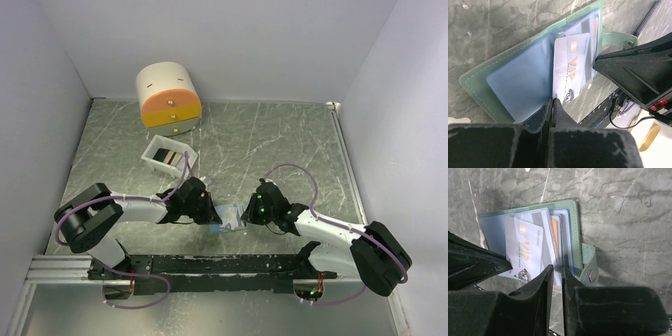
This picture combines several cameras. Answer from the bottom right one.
### So how far away from us is the orange card at (x=555, y=233) in this picture in inches? Just the number.
5.5

### Pixel (x=663, y=302) and pixel (x=502, y=200): which of them is farther from the lens?
pixel (x=502, y=200)

### is pixel (x=578, y=179) behind pixel (x=508, y=275) depth-wise
True or false?
False

### Tell me how far into the scene pixel (x=468, y=181) sits, measured from the camera. [inches] Just the number.
7.9

